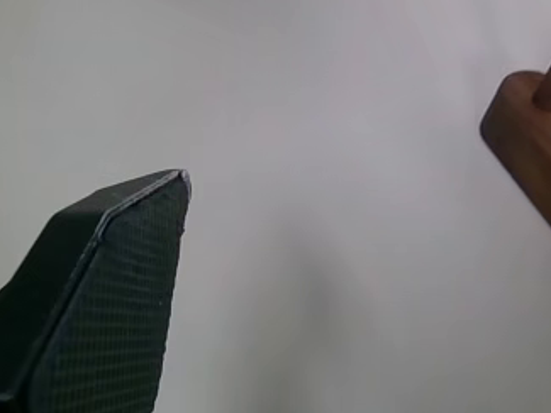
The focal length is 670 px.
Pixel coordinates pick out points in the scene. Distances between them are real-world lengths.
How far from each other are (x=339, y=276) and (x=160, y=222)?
0.294ft

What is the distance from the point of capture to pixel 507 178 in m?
0.204

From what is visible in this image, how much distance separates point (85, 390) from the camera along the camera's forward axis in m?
0.070

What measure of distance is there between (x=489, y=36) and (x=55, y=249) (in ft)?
0.671

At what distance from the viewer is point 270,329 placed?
16.4cm

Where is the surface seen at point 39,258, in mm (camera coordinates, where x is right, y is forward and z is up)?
(-24, 72, -5)

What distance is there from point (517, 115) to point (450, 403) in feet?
0.282

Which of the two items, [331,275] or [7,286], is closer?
[7,286]

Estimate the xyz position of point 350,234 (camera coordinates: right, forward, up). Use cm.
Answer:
(2.1, 18.4, -0.8)

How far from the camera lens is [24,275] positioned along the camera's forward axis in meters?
0.070

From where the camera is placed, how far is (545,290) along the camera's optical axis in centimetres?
18.4

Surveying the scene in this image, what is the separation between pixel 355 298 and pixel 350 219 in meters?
0.025

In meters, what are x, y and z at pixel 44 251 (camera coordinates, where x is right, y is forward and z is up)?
(-0.024, 0.073, -0.005)

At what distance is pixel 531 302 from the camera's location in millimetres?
181

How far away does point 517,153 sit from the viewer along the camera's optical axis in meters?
0.197

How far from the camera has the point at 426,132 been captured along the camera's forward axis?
0.694 feet

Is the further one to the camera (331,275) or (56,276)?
(331,275)

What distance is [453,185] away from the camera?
201 millimetres
